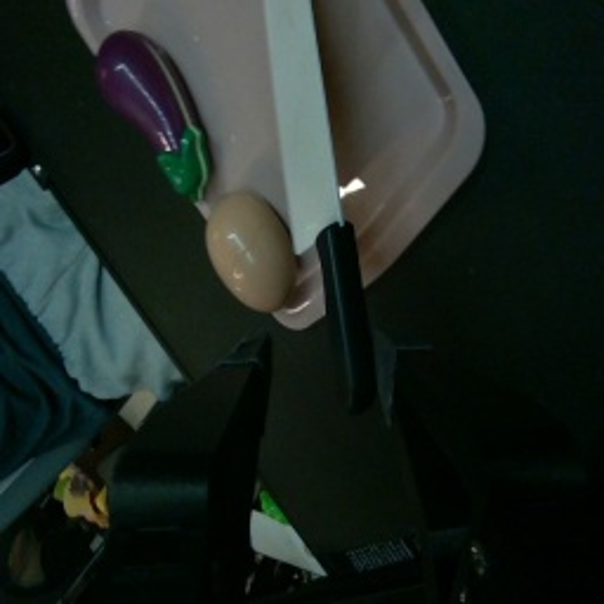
Work out how far the surface at (331,27) is from the camera's viewpoint.
A. 585 millimetres
B. 87 millimetres
C. 310 millimetres
D. 165 millimetres
Answer: D
distance from camera to the surface at (178,173)?
A. 217 millimetres
B. 146 millimetres
Answer: A
what's the real distance the surface at (331,27) to the surface at (178,173)
A. 107 millimetres
B. 64 millimetres
Answer: A
